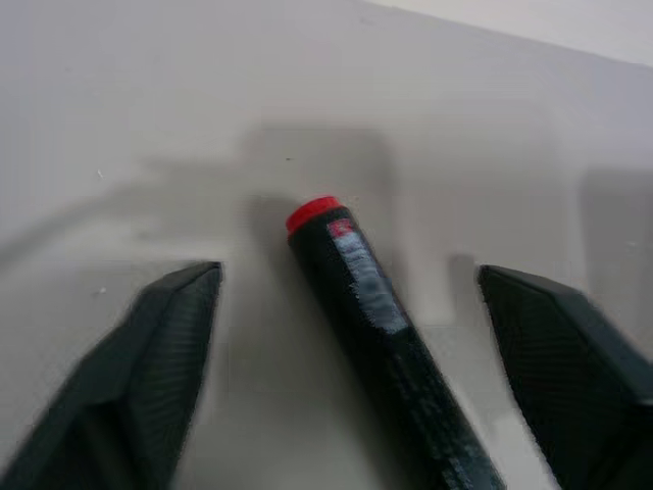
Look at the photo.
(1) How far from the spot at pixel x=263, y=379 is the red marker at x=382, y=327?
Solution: 1.2in
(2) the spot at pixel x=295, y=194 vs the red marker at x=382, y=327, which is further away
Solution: The spot at pixel x=295, y=194
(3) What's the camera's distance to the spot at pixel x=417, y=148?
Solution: 5.2in
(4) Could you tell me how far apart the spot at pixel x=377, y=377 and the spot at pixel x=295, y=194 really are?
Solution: 2.2in
